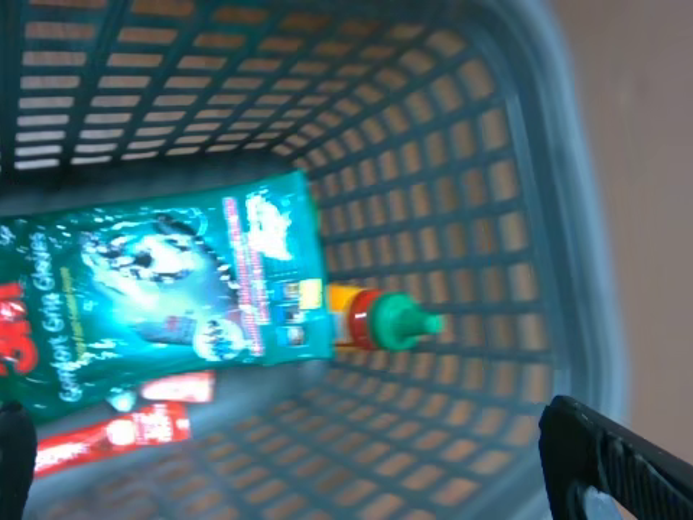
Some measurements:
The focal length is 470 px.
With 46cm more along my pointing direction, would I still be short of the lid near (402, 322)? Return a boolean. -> false
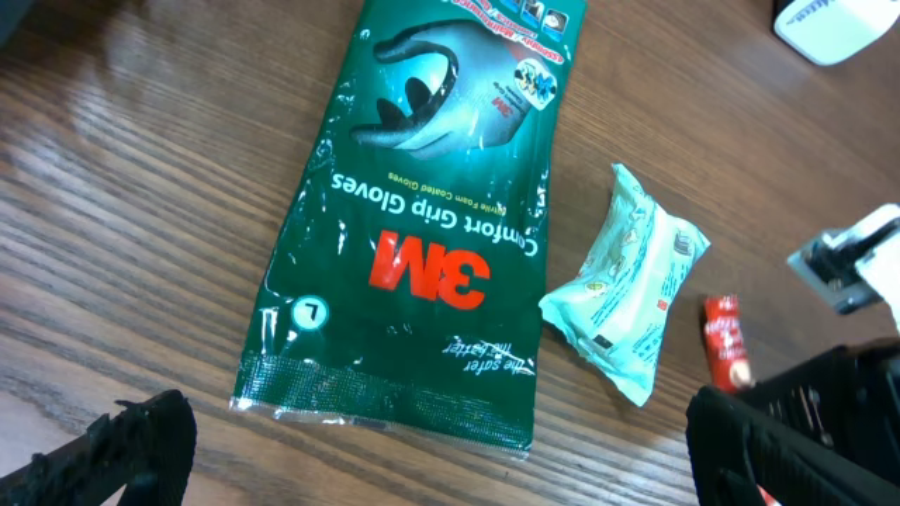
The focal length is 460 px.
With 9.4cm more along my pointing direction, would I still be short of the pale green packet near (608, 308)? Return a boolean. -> true
